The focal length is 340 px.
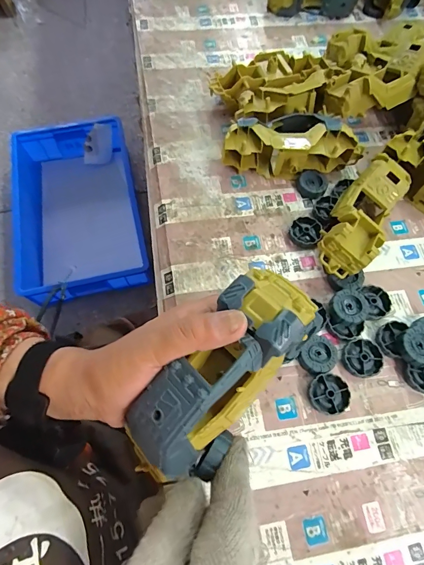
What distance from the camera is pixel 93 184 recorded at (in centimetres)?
131.7

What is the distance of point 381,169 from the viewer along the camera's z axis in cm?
39.9

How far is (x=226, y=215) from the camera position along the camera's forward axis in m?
0.43

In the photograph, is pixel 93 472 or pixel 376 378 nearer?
pixel 93 472

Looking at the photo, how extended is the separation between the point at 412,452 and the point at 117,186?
124.5 cm

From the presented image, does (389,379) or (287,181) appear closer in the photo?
(389,379)

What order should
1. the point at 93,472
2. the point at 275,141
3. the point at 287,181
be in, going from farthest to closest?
the point at 287,181
the point at 275,141
the point at 93,472

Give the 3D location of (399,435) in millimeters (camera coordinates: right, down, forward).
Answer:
(184, 150, 336)

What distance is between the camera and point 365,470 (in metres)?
0.32

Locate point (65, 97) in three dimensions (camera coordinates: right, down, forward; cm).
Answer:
(-64.0, -80.6, 149.3)

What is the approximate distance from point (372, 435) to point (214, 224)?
285 millimetres

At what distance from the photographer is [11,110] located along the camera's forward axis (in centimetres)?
142.8

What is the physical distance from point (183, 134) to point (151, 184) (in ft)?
0.30

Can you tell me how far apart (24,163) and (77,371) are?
4.352 ft

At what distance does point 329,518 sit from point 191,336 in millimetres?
239

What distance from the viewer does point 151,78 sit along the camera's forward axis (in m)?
0.53

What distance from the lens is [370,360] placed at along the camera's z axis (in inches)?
13.92

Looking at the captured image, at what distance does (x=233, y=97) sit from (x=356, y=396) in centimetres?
41.2

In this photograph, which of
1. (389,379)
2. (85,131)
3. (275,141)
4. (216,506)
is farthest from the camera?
(85,131)

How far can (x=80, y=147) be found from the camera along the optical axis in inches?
52.49

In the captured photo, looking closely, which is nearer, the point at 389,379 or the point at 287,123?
the point at 389,379

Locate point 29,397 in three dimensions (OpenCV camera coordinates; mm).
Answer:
(-133, 84, 249)

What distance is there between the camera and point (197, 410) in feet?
0.68
